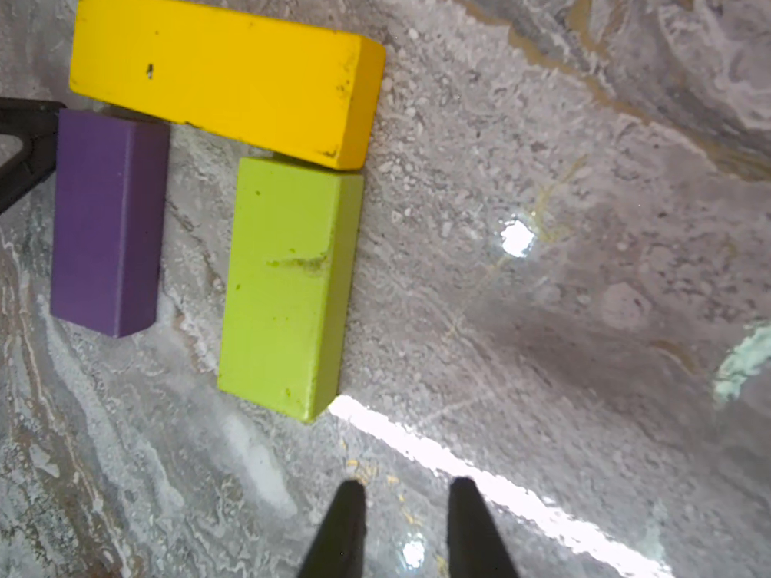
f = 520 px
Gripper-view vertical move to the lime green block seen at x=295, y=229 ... Up
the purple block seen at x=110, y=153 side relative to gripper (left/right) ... Left
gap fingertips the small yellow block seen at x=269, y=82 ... 9.4 cm
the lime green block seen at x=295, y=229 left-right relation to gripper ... Left
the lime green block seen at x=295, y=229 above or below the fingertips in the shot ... Above
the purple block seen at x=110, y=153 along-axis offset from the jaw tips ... 7.7 cm
